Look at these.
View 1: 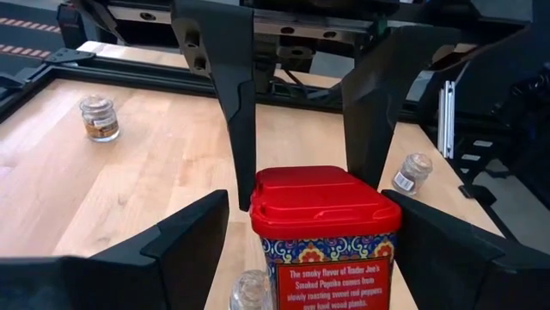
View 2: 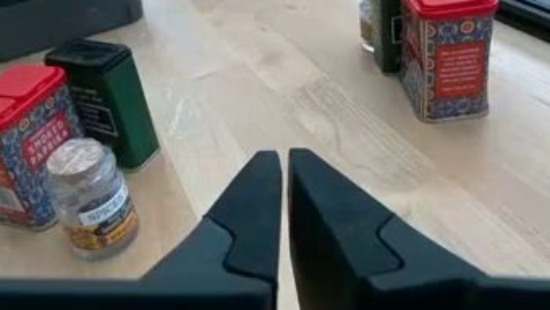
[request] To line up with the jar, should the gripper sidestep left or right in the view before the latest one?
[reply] left
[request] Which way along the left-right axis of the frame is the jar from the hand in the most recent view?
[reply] left
